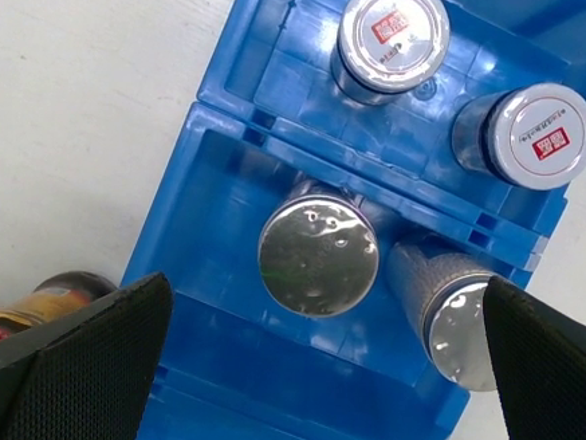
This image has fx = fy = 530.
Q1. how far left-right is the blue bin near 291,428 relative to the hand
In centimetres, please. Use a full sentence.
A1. The side-to-side move that centers the gripper on the blue bin near 291,428 is 2.6 centimetres to the left.

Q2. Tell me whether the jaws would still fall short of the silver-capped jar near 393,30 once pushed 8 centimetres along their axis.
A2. yes

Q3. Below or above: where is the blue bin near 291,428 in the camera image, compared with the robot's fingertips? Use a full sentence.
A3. In the camera image, the blue bin near 291,428 is below the robot's fingertips.

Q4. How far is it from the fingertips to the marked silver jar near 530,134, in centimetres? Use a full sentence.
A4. The marked silver jar near 530,134 lies roughly 19.8 centimetres from the fingertips.

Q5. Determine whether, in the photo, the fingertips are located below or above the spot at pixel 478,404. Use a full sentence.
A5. The fingertips appear above the spot at pixel 478,404 in the photo.

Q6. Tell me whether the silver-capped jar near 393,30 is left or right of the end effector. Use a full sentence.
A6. In the photo, the silver-capped jar near 393,30 is found to the right of the gripper.

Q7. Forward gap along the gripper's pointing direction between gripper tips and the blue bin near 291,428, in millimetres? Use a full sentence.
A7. The blue bin near 291,428 lies ahead of the gripper tips, along the gripper axis, by 20 millimetres.

